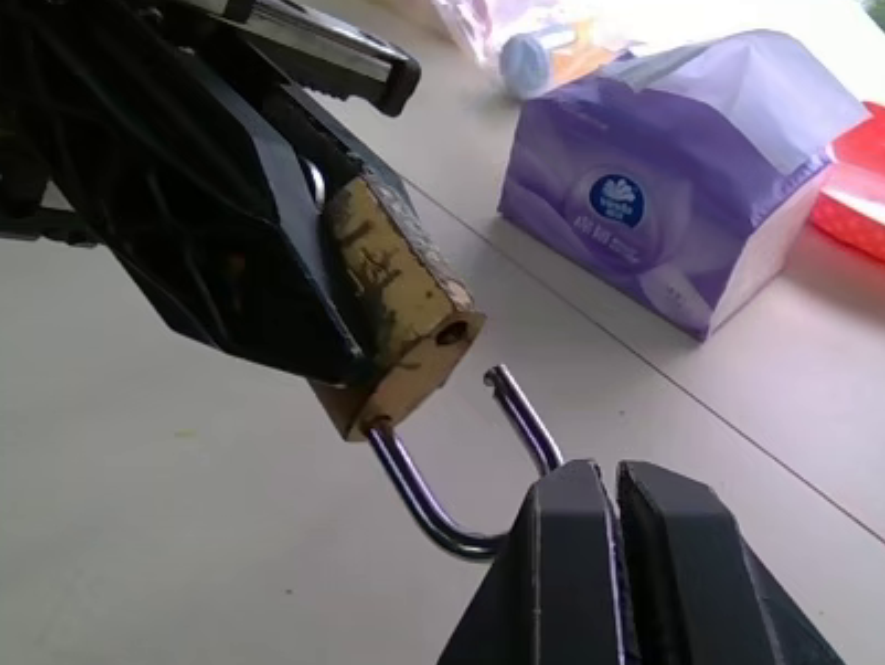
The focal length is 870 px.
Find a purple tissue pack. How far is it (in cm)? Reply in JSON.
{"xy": [667, 171], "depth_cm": 36.6}
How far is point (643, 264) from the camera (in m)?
0.40
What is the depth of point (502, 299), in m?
0.40
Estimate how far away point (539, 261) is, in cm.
42.3
